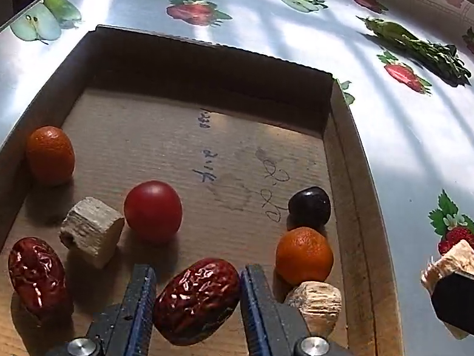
<question>The red date @ (201, 298): how wide (mm)?</question>
<answer>Around 21 mm, I'd say.</answer>
<question>At what distance from the camera does the red date @ (201, 298) appear (mm)?</question>
<answer>Approximately 108 mm.</answer>
<question>Find the depth of the cardboard tray. Report lengths in mm.</question>
<answer>Looks like 270 mm.</answer>
<question>Jaw opening for the red tomato (mm)?</question>
<answer>31 mm, roughly.</answer>
